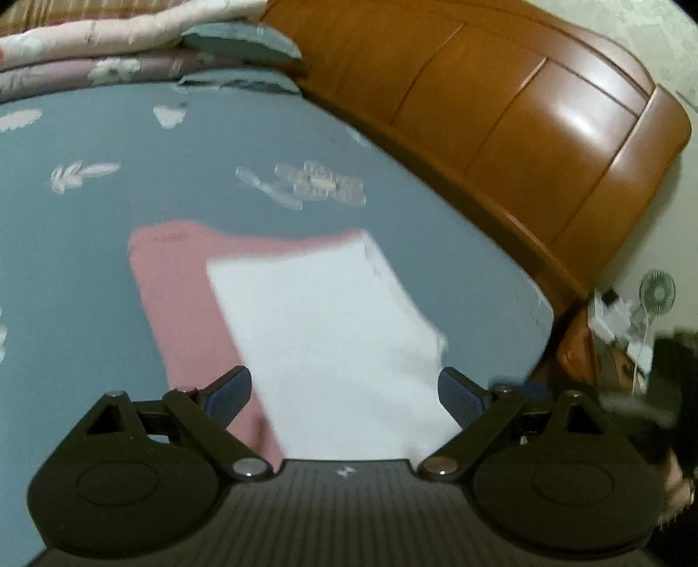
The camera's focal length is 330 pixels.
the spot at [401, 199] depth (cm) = 62
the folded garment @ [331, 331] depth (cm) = 30
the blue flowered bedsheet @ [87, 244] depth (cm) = 26
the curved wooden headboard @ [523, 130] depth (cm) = 57
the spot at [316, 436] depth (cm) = 23
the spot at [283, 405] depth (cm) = 23
